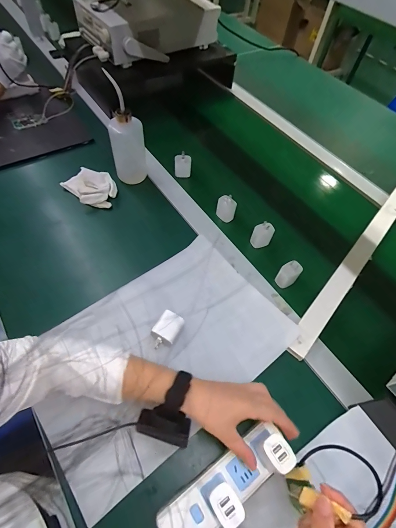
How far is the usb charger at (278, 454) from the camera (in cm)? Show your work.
Edge pixels: (265, 439), (288, 473)
Actual size ~ 5.3 cm
Apparent size = sqrt((288 - 265)**2 + (473 - 439)**2) = 41 px
Focal length ~ 290 px
Distance from the camera = focal length * actual size / apparent size = 290 * 5.3 / 41 = 37.5 cm
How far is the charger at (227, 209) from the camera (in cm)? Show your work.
Edge pixels: (226, 195), (226, 223)
Actual size ~ 6.5 cm
Apparent size = 223 - 195 = 28 px
Distance from the camera = focal length * actual size / apparent size = 290 * 6.5 / 28 = 67.3 cm
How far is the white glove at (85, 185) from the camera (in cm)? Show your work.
Edge pixels: (60, 183), (115, 197)
Actual size ~ 13.3 cm
Apparent size = sqrt((115 - 60)**2 + (197 - 183)**2) = 57 px
Distance from the camera = focal length * actual size / apparent size = 290 * 13.3 / 57 = 67.7 cm
